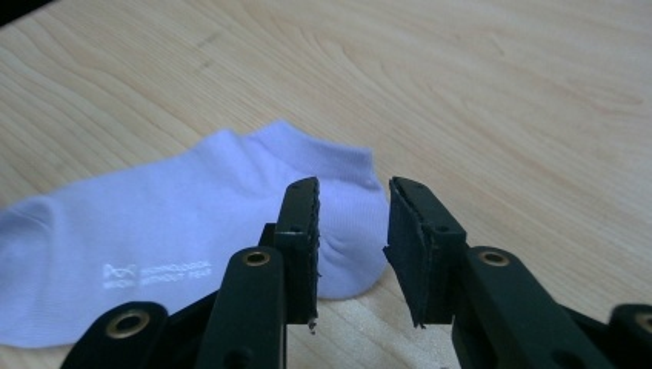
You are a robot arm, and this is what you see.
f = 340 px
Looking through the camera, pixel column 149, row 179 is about 16.6 centimeters away.
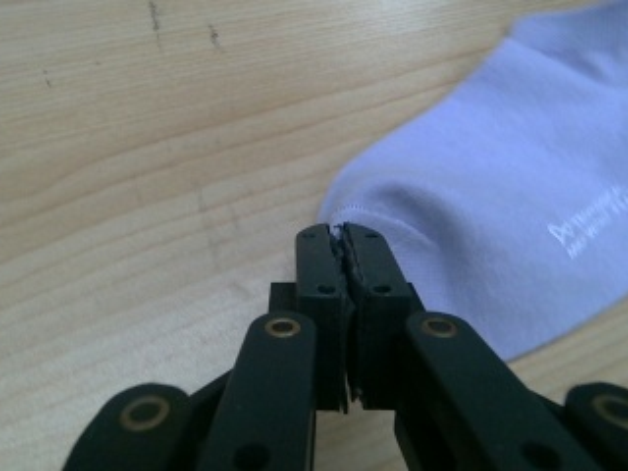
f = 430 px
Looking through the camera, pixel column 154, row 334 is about 12.0 centimeters away.
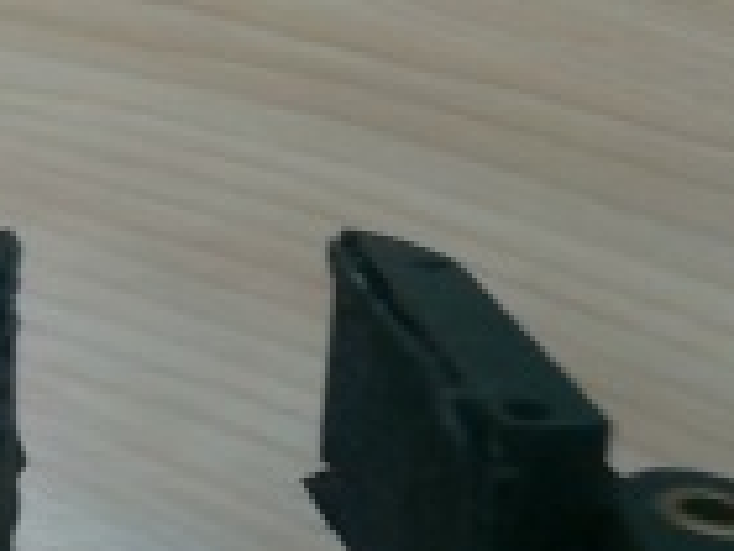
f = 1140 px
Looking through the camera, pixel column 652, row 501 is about 7.7 centimeters away.
